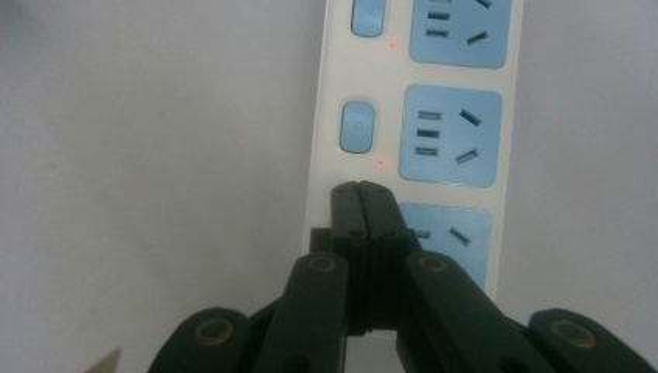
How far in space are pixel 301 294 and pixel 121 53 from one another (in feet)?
0.498

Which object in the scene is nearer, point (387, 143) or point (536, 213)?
point (387, 143)

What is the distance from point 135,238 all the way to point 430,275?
138mm

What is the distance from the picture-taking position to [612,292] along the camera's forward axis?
14.6cm

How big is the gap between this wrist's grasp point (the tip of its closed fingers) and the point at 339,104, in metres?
0.038

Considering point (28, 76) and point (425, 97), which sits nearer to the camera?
point (425, 97)

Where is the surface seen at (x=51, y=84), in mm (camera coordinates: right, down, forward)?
(-128, -47, 155)

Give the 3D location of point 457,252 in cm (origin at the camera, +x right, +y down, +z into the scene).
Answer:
(4.6, 2.4, 12.0)

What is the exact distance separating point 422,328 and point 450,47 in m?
0.099

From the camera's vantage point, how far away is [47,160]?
0.507 ft

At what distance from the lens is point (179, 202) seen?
15.3 cm

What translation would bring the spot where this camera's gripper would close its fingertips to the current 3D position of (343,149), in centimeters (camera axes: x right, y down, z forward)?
(-0.3, -2.0, 1.0)

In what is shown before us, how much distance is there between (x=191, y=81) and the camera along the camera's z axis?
15.3 centimetres

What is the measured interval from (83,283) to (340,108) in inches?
5.57

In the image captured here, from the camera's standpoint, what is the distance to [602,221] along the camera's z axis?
146mm

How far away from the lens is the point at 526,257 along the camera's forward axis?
147mm

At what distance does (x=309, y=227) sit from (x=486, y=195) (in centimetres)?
6.5

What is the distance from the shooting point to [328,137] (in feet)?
0.402

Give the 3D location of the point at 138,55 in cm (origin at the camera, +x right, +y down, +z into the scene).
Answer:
(-8.7, -6.0, 15.4)

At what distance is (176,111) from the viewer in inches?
6.03

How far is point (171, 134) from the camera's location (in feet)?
0.502

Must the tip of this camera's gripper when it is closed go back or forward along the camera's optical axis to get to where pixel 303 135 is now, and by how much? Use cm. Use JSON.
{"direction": "forward", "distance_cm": 3.9}

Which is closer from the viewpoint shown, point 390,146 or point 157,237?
point 390,146

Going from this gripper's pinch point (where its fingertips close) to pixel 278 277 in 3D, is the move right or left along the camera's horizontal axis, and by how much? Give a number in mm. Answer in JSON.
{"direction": "left", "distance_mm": 31}

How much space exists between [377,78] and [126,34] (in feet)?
0.392
